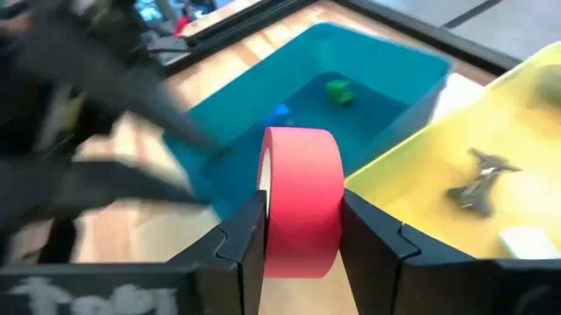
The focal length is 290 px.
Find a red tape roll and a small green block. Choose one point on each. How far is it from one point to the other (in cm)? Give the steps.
Red tape roll: at (301, 197), depth ≈ 9.4 cm
Small green block: at (338, 90), depth ≈ 35.5 cm
Gap in the image plane ≈ 11.7 cm
Depth gap = 35.5 − 9.4 = 26.1 cm
Distance = √(gap in the image plane² + depth gap²) = √(11.7² + 26.1²) = 28.6 cm
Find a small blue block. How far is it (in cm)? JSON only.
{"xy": [280, 114], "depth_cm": 34.0}
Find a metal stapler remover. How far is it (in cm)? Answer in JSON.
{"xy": [478, 183], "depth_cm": 24.9}
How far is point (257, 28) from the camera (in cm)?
54.7
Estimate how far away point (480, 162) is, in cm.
26.4
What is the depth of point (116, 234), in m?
0.327
